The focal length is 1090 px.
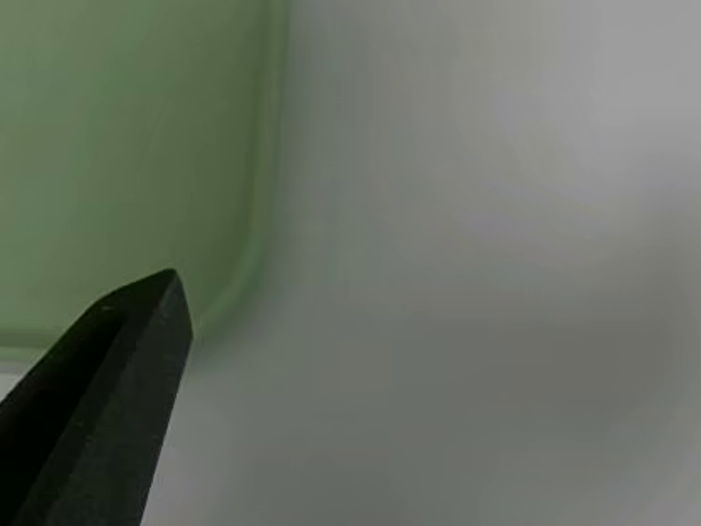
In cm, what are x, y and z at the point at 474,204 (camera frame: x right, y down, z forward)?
(2.8, -1.3, 24.4)

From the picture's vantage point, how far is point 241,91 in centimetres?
25.9

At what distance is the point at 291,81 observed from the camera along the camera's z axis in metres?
0.258

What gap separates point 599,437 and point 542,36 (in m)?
0.091

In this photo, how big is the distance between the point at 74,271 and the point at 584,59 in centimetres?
12.5

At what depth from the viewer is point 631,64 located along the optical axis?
0.789ft

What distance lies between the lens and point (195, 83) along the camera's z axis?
0.261 meters

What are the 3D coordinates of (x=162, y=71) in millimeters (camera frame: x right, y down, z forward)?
(-42, -43, 264)

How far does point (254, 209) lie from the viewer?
0.830ft

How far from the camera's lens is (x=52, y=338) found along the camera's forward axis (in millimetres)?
260

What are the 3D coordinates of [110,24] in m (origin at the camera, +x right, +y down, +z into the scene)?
(-0.054, -0.054, 0.268)

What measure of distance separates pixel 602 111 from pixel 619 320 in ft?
0.153

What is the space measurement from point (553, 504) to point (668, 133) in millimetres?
85

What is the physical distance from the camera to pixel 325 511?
241 millimetres

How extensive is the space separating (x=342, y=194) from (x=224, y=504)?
7.4cm

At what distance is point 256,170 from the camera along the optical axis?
0.254m

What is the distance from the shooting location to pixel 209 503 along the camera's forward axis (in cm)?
24.7
